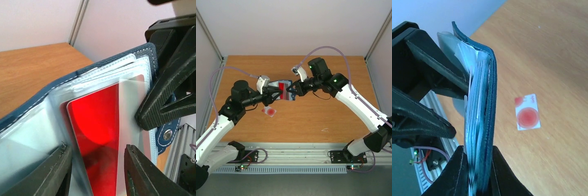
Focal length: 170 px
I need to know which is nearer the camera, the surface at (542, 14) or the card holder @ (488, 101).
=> card holder @ (488, 101)
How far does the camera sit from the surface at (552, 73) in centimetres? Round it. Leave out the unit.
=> 42
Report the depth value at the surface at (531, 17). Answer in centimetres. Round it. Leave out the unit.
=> 52
